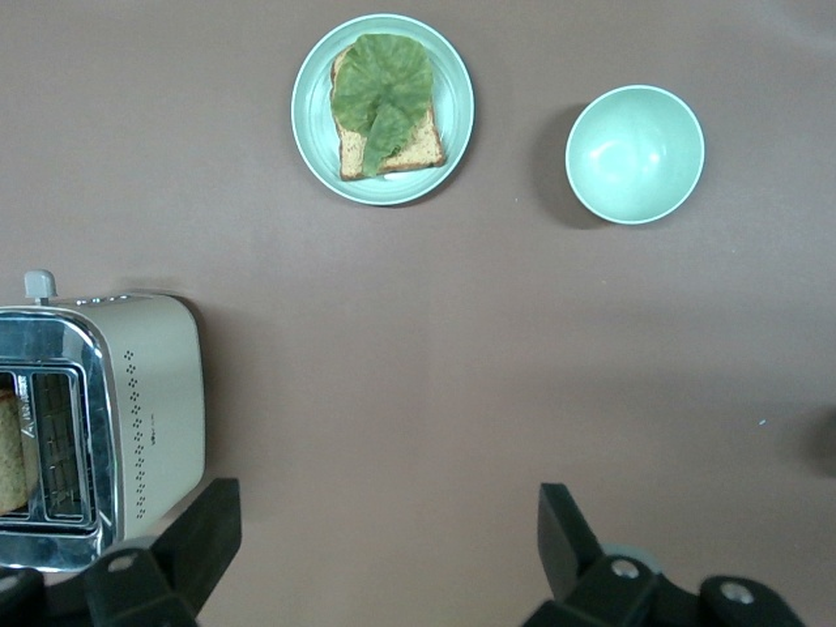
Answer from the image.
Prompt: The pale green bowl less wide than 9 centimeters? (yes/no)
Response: No.

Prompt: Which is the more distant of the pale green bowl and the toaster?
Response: The pale green bowl.

